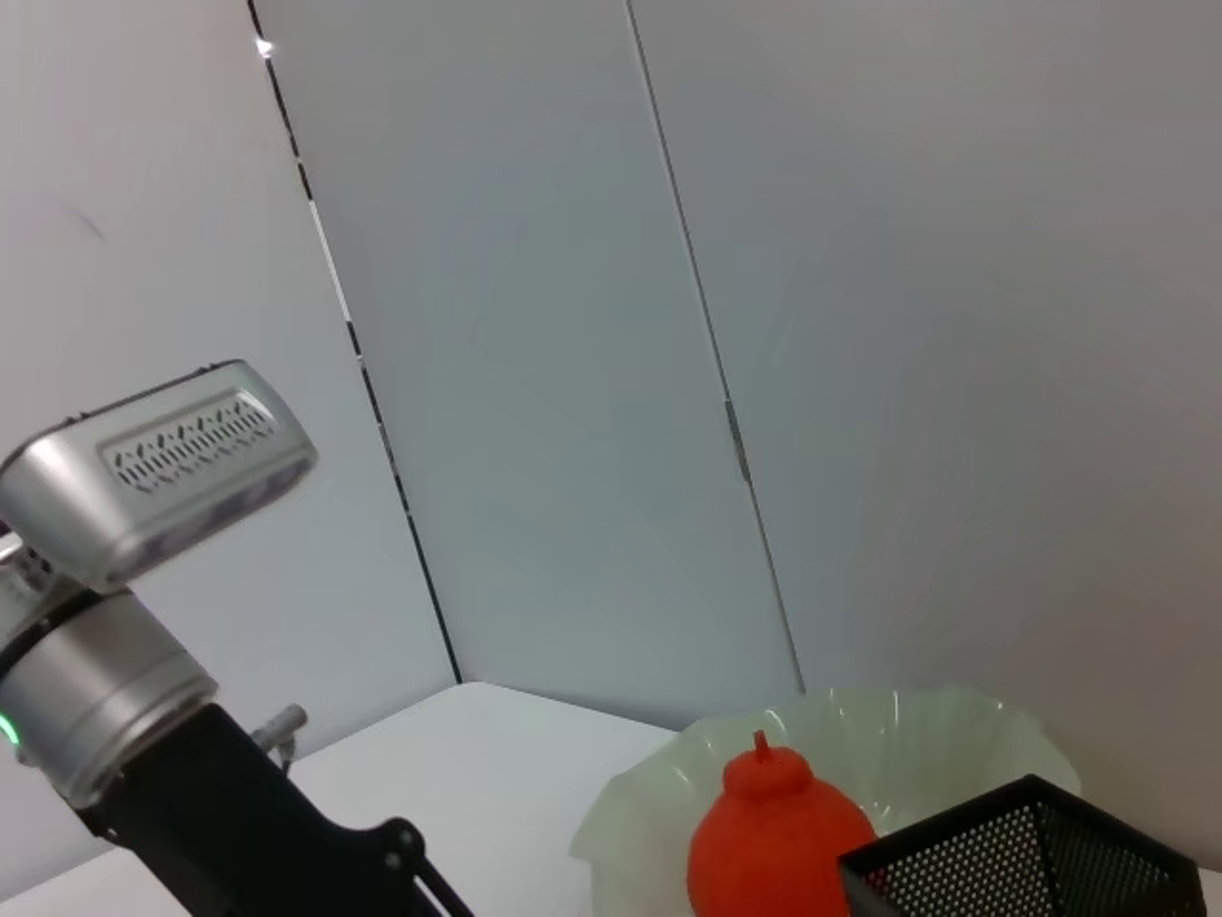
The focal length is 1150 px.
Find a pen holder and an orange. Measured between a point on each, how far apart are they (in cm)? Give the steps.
Pen holder: at (1032, 858), depth ≈ 35.9 cm
Orange: at (774, 843), depth ≈ 47.8 cm
Gap in the image plane ≈ 7.3 cm
Depth gap = 47.8 - 35.9 = 11.9 cm
Distance = √(gap in the image plane² + depth gap²) = √(7.3² + 11.9²) = 14.0 cm
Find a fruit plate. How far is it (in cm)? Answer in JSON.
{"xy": [898, 738], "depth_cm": 58.1}
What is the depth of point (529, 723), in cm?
83.8
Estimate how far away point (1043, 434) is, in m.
0.493
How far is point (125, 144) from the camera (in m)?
0.849
